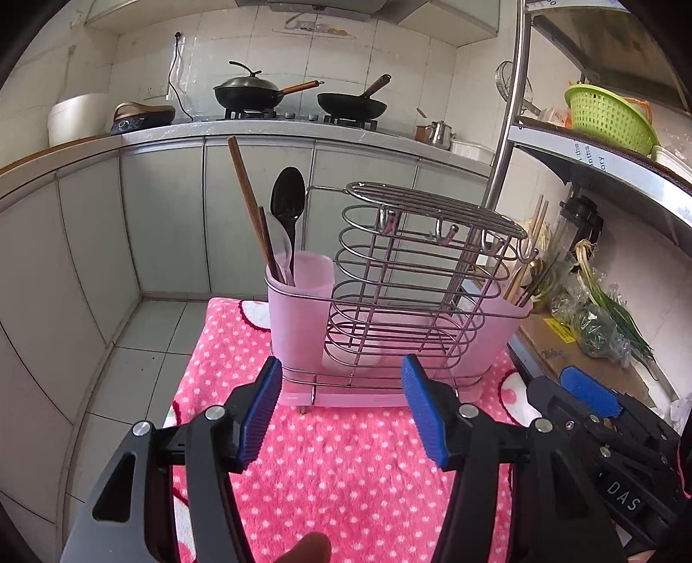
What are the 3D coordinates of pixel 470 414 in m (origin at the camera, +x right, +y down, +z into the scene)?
(0.042, 0.040, 0.075)

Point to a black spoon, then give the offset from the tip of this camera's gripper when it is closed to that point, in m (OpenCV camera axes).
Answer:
(288, 199), offset (-0.048, -0.117, 0.090)

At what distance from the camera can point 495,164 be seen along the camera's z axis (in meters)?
0.49

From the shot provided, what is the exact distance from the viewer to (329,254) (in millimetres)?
1069

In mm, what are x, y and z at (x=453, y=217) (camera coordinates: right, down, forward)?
(75, -52, 165)

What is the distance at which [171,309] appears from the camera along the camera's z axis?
3.356ft

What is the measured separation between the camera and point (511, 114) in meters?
0.41

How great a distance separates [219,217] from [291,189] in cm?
81.3

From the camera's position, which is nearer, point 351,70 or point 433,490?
point 433,490

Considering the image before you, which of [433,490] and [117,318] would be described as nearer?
[433,490]

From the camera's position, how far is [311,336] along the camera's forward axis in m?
0.24

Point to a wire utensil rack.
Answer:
(415, 277)

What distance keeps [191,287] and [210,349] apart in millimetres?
879

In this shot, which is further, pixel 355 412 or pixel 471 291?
pixel 471 291

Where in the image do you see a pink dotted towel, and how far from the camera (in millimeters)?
(346,468), 233 millimeters

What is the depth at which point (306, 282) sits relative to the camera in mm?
231

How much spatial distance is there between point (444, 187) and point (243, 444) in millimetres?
1108

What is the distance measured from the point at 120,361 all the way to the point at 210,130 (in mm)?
903

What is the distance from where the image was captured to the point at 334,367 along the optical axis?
29.7 centimetres

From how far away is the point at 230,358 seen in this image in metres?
0.32

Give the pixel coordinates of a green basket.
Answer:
(606, 117)
